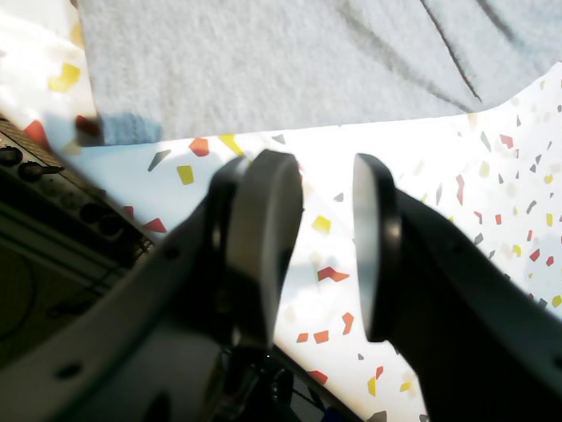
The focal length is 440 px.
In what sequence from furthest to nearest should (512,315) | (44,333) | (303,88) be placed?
(44,333) → (303,88) → (512,315)

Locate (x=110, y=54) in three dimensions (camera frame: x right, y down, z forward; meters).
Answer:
(-0.068, -0.063, 0.180)

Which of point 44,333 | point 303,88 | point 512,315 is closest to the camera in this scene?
point 512,315

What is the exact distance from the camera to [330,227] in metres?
0.25

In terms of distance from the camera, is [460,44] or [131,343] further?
[460,44]

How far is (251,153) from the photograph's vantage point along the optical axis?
21.9cm

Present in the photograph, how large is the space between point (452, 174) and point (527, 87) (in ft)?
0.35

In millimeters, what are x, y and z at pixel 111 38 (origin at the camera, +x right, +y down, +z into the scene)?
(-68, -69, 179)

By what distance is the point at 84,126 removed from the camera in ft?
0.59

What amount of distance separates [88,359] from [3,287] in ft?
2.99

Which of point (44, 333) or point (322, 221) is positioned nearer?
point (322, 221)

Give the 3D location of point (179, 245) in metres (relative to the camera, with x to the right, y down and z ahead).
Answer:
(-0.019, 0.006, 0.086)

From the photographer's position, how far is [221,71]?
205 millimetres

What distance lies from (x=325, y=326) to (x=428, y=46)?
18.6 cm

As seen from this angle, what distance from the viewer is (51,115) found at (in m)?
0.17

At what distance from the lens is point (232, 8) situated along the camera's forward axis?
0.20 meters

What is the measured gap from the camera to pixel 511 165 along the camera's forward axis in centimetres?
33.0

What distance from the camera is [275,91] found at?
0.728 ft

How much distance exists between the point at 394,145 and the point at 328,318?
0.11 meters

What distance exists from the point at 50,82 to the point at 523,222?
0.34 meters

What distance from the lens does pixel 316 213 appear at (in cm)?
24.5

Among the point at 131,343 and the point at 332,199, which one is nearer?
the point at 131,343

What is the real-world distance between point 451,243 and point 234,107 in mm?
152
